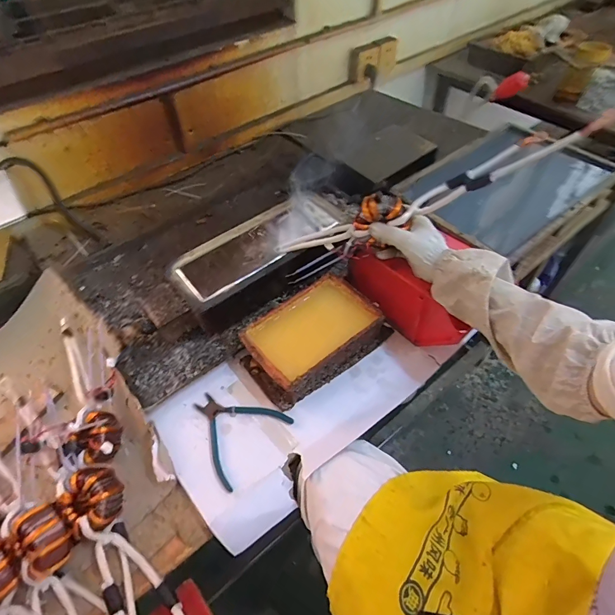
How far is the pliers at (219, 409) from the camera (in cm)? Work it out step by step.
Edges: (288, 415), (223, 488)
Real size across the line of sight ≈ 14.4 cm
Apparent size = √((288 - 223)² + (488 - 415)²) = 98 px
Focal length ≈ 380 px
Distance = focal length · real size / apparent size = 380 · 14.4 / 98 = 55.8 cm
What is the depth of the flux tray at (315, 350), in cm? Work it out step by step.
Edges: (252, 379), (367, 299)
Real size across the line of sight ≈ 22.7 cm
Apparent size = √((367 - 252)² + (379 - 299)²) = 140 px
Distance = focal length · real size / apparent size = 380 · 22.7 / 140 = 61.6 cm
